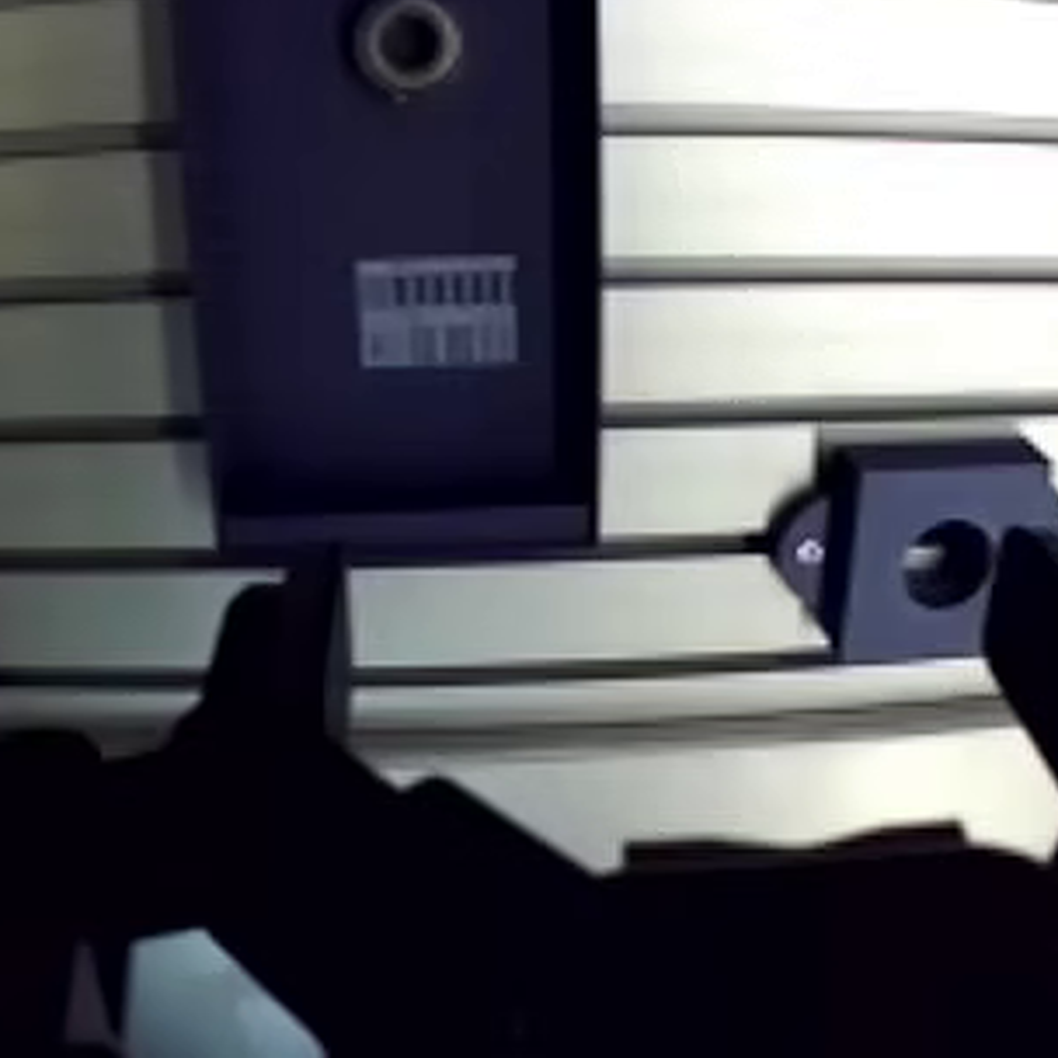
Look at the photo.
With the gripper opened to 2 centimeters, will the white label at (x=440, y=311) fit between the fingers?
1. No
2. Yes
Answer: 1. No
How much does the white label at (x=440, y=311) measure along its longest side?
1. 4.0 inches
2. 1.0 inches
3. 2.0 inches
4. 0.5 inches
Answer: 3. 2.0 inches
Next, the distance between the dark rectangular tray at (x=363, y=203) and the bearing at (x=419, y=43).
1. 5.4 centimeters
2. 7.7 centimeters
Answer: 1. 5.4 centimeters
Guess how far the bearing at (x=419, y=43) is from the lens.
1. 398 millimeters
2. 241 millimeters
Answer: 1. 398 millimeters
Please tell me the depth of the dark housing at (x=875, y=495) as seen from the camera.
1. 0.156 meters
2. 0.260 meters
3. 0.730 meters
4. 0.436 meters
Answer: 4. 0.436 meters
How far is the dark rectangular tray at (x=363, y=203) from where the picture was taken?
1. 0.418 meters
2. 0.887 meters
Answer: 1. 0.418 meters
